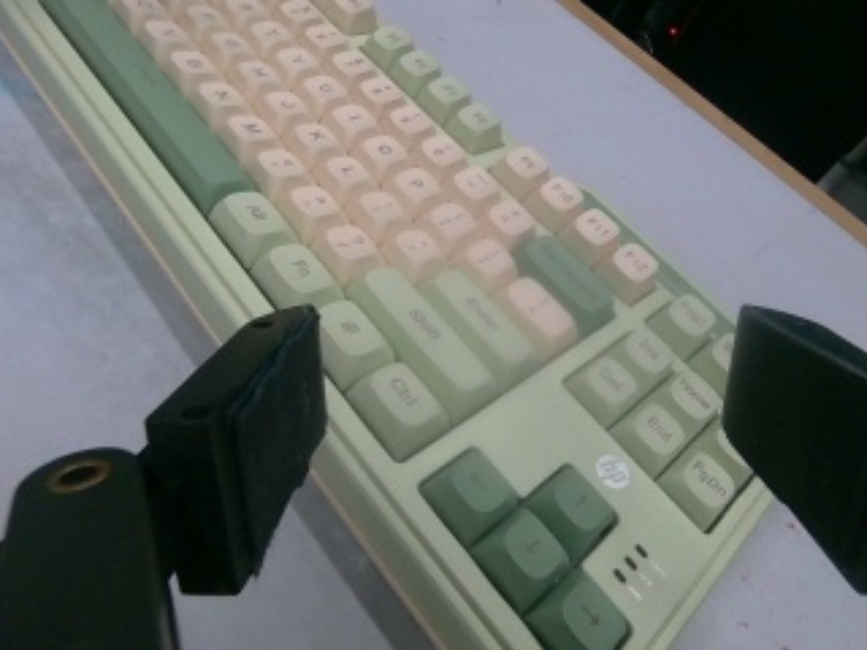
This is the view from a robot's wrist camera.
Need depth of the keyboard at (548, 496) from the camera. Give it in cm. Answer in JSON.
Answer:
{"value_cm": 14.7}
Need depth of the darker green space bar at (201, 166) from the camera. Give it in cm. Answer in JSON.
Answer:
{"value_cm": 17.6}
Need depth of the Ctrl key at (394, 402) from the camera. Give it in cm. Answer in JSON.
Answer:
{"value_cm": 14.7}
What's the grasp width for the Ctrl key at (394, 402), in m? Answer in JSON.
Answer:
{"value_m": 0.018}
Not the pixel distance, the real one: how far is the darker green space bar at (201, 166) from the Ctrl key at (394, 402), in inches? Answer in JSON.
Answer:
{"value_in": 3.8}
